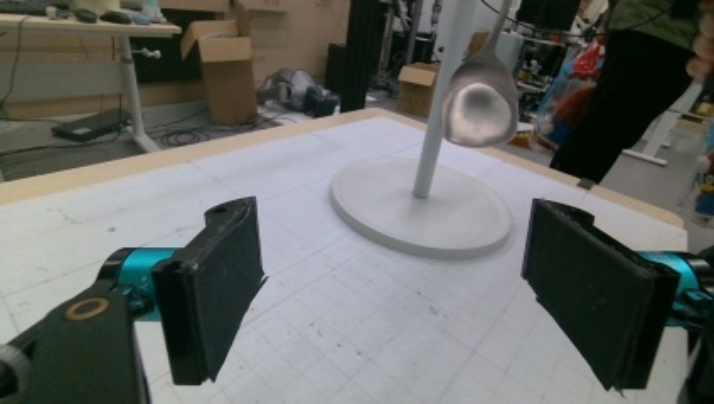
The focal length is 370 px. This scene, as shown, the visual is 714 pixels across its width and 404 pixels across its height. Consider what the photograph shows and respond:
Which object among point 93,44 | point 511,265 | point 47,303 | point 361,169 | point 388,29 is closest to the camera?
point 47,303

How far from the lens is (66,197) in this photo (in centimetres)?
35.3

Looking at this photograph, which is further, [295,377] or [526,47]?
[526,47]

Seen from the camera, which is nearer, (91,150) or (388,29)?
(91,150)

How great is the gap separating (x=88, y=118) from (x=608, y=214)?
241.2 cm

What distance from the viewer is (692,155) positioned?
310.6cm

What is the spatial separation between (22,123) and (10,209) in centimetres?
225.9

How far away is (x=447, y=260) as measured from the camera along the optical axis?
0.34m

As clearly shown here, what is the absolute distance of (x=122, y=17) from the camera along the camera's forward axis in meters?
1.32

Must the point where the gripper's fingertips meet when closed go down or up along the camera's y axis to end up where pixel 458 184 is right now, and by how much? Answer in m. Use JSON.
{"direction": "up", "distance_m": 0.030}

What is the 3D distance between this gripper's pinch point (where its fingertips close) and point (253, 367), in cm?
16.5

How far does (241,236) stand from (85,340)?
38 millimetres

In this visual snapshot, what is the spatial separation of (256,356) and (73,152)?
6.725 ft

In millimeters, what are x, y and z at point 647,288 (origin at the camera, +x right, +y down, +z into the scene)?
(50, 15, 63)

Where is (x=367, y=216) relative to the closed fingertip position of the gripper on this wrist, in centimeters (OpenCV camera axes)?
(0.1, 0.7, 26.0)

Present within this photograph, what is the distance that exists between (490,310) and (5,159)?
7.090 ft

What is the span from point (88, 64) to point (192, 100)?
35.76 inches

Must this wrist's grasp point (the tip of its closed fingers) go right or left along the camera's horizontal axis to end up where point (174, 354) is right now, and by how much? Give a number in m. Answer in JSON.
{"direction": "left", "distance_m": 0.044}

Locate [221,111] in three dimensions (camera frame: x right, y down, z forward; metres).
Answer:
(-0.848, -0.564, 2.278)

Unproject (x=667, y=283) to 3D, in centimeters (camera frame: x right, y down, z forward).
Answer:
(5.3, 1.4, 6.2)

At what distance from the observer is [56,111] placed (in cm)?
204.0

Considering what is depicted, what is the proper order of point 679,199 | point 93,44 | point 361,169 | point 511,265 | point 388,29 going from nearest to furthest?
point 511,265 < point 361,169 < point 93,44 < point 679,199 < point 388,29

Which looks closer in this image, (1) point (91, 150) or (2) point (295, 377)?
(2) point (295, 377)

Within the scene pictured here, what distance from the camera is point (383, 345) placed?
25.2cm

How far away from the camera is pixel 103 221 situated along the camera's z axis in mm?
329

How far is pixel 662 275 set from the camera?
63 mm

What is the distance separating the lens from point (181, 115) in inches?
93.11
